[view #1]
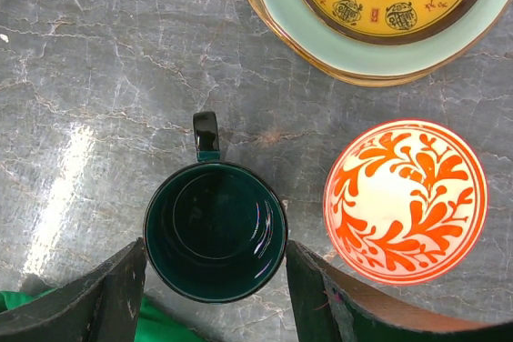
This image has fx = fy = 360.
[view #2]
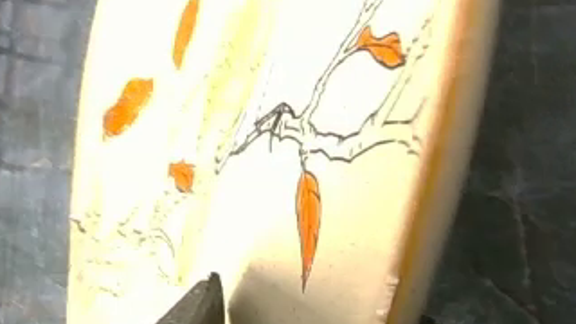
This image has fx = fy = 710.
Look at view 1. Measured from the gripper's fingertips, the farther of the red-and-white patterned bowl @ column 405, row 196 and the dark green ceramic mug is the red-and-white patterned bowl.
